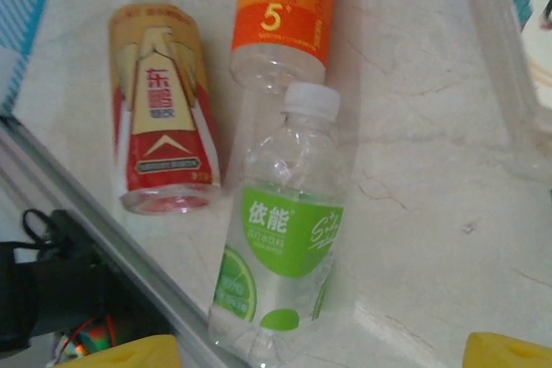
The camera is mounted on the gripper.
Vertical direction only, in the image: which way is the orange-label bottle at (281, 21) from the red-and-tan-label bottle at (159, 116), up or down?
up
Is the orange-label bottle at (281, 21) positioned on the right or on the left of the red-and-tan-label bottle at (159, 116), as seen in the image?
right
